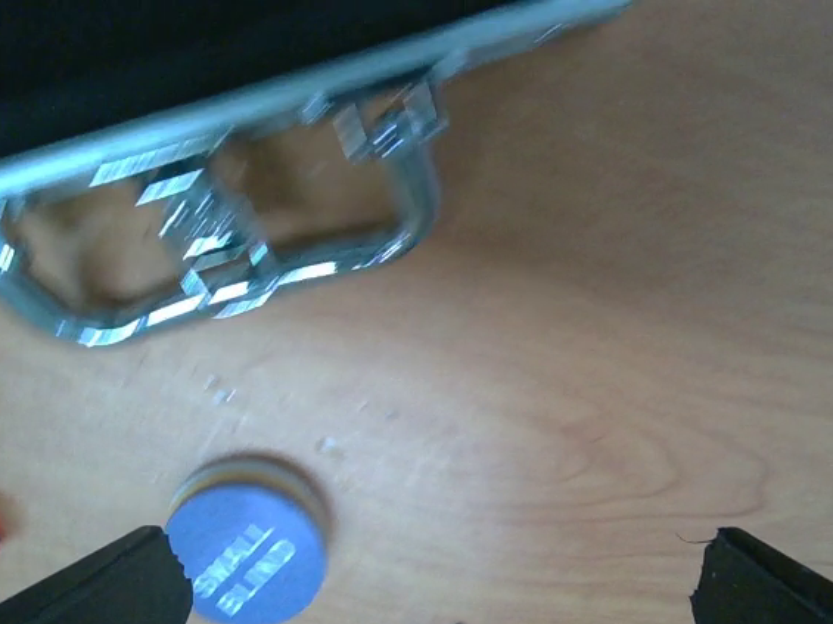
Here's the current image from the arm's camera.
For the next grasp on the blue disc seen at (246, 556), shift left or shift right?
left
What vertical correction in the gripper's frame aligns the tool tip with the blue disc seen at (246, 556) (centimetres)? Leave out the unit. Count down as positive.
5.1
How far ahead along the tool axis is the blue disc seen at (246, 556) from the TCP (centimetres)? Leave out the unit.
5.0
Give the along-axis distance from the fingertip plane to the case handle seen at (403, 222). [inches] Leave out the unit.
2.6
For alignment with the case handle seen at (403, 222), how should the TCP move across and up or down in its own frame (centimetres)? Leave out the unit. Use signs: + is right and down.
[-0.9, -4.0]
